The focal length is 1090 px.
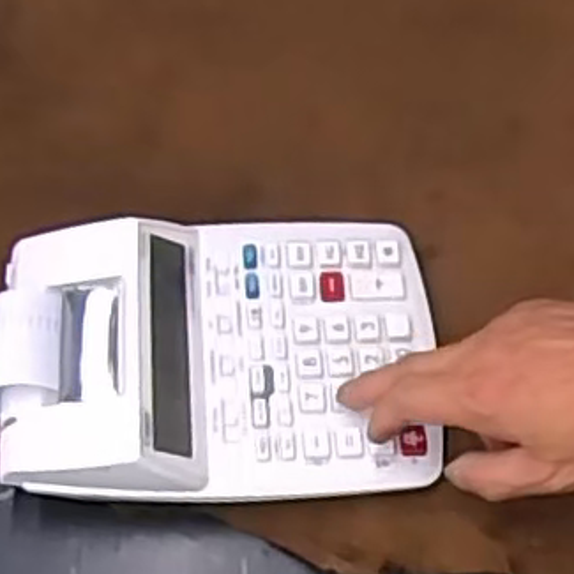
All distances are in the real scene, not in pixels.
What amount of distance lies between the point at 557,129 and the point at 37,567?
0.405 metres

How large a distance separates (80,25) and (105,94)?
0.064 meters

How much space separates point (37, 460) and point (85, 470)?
0.025m

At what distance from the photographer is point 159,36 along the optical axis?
2.496ft

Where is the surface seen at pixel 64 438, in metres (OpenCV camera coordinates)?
(-0.109, 0.075, 0.532)

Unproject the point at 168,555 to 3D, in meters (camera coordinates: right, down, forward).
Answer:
(-0.061, 0.138, 0.554)

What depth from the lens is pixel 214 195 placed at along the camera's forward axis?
2.204ft

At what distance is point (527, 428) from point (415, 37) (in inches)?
13.79

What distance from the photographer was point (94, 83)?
735 mm

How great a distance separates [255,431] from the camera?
554 millimetres

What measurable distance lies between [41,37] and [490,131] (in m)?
0.311

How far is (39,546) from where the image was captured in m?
0.553

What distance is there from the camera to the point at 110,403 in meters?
0.538

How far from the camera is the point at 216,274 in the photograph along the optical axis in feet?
1.978

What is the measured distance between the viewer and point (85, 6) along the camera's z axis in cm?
76.9

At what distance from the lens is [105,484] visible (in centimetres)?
52.9

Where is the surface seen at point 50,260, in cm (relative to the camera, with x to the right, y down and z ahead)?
(-12.7, -1.4, 58.5)

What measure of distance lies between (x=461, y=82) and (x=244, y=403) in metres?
0.276
